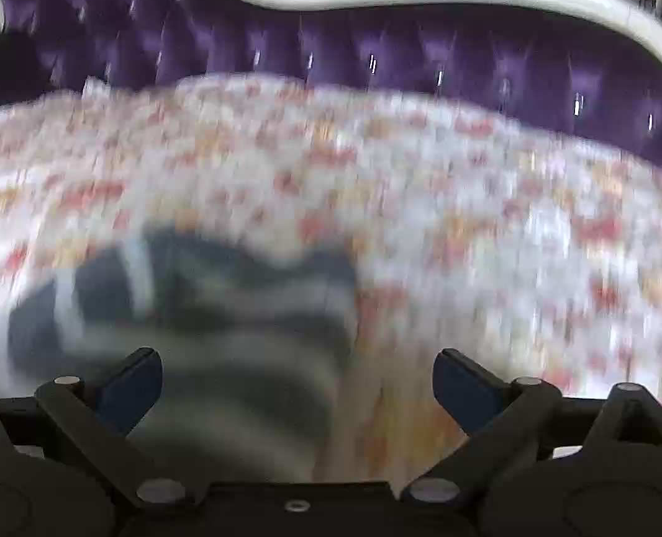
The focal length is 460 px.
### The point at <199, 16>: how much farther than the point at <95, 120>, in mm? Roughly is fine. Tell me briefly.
Around 121 millimeters, I think.

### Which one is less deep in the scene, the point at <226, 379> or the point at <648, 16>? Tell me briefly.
That would be the point at <226, 379>.

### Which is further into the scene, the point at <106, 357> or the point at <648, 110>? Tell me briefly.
That's the point at <648, 110>.

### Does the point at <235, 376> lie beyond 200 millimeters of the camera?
nope

